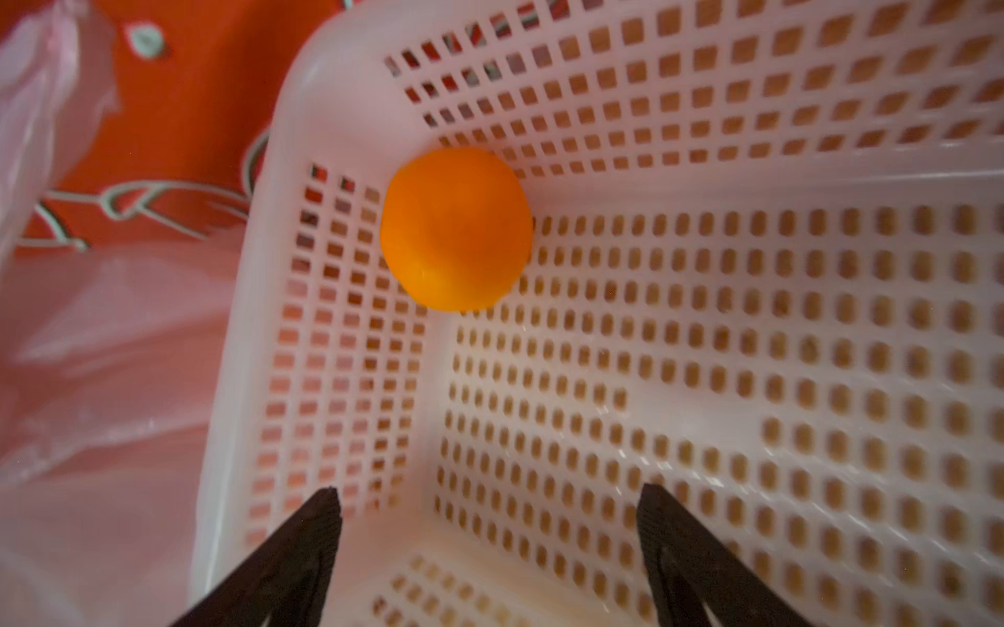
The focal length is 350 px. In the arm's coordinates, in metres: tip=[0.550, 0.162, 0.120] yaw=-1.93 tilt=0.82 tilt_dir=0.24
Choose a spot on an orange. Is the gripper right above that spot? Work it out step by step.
Orange: pixel (455, 223)
Spot straight below the gripper: (587, 451)
Gap right in the picture ≈ -0.031 m
Gap up in the picture ≈ 0.090 m
Picture right, in the arm's axes = (cos(yaw), sin(yaw)) = (cos(-1.93), sin(-1.93)) = (-0.352, -0.936)
Picture up, in the arm's axes = (-sin(yaw), cos(yaw)) = (0.936, -0.352)
Move = gap right × picture right + gap up × picture up = -0.031 × (-0.352, -0.936) + 0.090 × (0.936, -0.352) = (0.095, -0.003) m
New position = tip + move = (0.550, 0.162) + (0.095, -0.003) = (0.645, 0.159) m
Distance to move = √(0.095² + (-0.003)²) = 0.095 m
Lined up (within 0.02 m)? 0.095 ≥ 0.02, so no
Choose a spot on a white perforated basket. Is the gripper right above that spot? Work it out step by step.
White perforated basket: pixel (740, 340)
Spot straight below the gripper: (587, 451)
Gap right in the picture ≈ 0.066 m
Gap up in the picture ≈ 0.047 m
Picture right, in the arm's axes = (cos(yaw), sin(yaw)) = (cos(-1.93), sin(-1.93)) = (-0.352, -0.936)
Picture up, in the arm's axes = (-sin(yaw), cos(yaw)) = (0.936, -0.352)
Move = gap right × picture right + gap up × picture up = 0.066 × (-0.352, -0.936) + 0.047 × (0.936, -0.352) = (0.021, -0.078) m
New position = tip + move = (0.550, 0.162) + (0.021, -0.078) = (0.571, 0.084) m
Distance to move = √(0.021² + (-0.078)²) = 0.081 m
Lined up (within 0.02 m)? 0.081 ≥ 0.02, so no
